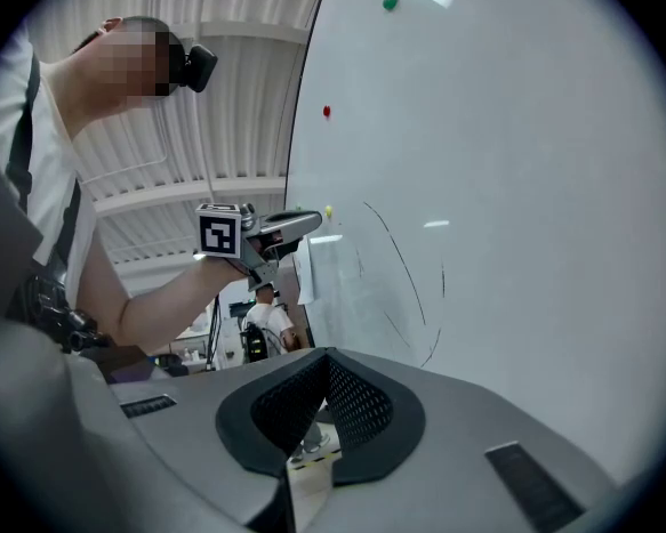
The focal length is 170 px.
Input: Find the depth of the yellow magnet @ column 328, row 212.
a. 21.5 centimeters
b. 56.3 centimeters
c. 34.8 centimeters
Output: c.
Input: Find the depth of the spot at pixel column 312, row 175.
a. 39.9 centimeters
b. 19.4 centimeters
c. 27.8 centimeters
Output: a.
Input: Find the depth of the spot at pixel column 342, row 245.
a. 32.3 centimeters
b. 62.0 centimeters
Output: a.
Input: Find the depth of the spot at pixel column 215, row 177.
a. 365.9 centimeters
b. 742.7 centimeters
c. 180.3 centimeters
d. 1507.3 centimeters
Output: c.
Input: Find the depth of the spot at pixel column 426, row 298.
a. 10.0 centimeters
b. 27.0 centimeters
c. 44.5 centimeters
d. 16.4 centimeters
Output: d.
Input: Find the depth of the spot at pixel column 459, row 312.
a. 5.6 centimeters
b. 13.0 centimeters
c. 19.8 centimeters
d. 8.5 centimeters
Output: b.
